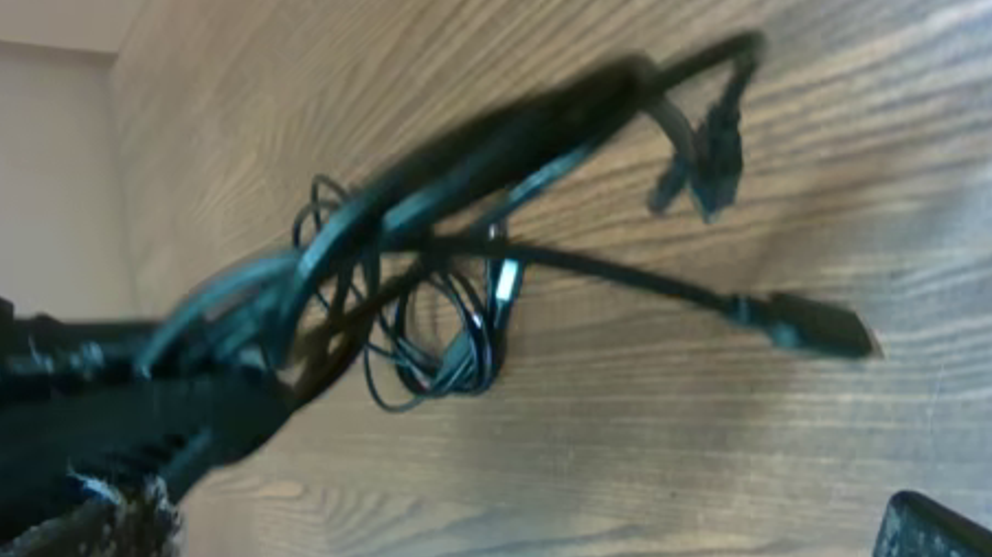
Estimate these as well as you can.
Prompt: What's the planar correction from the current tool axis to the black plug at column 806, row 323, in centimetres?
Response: 9.4 centimetres right and 5.0 centimetres down.

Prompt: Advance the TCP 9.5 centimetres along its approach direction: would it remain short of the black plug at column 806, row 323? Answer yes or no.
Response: Yes.

